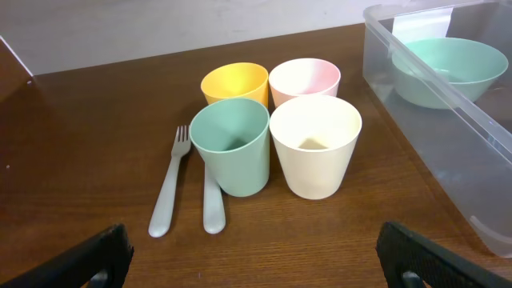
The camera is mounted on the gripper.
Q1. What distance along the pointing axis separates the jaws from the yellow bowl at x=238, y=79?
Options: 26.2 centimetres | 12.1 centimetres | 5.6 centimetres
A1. 26.2 centimetres

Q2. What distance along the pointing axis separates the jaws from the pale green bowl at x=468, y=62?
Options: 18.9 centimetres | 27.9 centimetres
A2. 27.9 centimetres

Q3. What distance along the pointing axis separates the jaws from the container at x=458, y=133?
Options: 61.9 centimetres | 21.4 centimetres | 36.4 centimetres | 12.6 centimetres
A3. 12.6 centimetres

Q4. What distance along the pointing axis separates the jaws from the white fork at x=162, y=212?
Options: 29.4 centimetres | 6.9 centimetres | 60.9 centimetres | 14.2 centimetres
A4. 14.2 centimetres

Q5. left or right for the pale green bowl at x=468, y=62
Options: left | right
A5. right

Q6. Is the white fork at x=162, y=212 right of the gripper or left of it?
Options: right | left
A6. left

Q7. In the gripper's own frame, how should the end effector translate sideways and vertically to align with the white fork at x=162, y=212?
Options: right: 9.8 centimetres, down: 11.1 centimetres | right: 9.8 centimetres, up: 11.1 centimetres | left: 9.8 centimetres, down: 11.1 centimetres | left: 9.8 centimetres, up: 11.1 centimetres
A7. left: 9.8 centimetres, down: 11.1 centimetres

